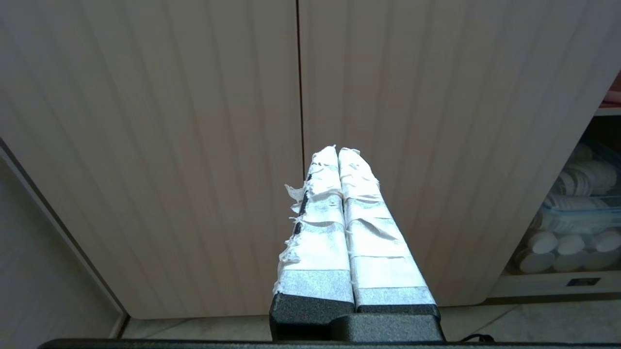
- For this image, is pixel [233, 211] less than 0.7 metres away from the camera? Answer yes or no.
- yes
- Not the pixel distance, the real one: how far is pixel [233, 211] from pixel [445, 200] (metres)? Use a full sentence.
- The real-world distance between pixel [233, 211] and pixel [445, 200] is approximately 0.361 metres.
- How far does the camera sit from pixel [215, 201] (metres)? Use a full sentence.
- The distance between the lens and pixel [215, 201] is 0.518 metres.
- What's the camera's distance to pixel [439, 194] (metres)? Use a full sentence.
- Pixel [439, 194] has a depth from the camera of 0.529 metres.
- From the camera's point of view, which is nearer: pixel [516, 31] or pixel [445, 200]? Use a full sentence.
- Comparing pixel [516, 31] with pixel [445, 200], the nearer to the camera is pixel [516, 31].
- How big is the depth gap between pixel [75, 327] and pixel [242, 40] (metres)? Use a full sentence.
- Along the depth axis, pixel [75, 327] lies beyond pixel [242, 40] by 0.280 metres.
